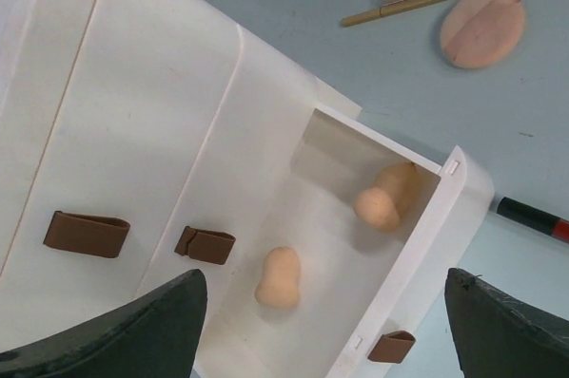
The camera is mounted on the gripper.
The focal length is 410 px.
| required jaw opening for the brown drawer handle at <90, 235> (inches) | 0.8 |
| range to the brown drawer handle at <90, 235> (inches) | 8.5 |
